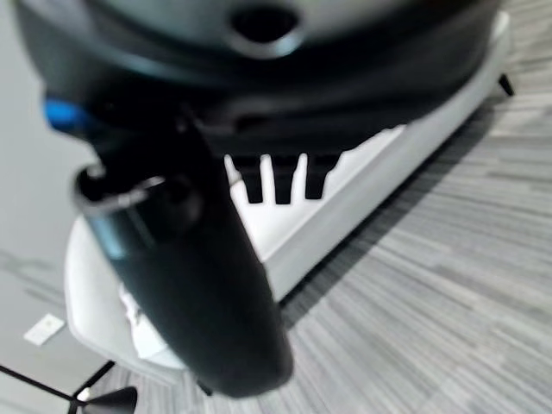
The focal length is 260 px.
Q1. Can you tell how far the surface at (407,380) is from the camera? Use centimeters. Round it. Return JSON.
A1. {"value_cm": 59}

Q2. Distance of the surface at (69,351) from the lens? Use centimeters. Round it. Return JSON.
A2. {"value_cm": 128}

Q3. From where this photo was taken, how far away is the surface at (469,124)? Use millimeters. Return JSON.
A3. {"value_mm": 1014}

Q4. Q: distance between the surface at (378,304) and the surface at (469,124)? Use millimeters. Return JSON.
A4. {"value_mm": 806}

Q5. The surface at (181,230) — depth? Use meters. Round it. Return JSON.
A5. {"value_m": 0.06}

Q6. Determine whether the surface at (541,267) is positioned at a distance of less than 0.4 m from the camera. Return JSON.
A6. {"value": false}

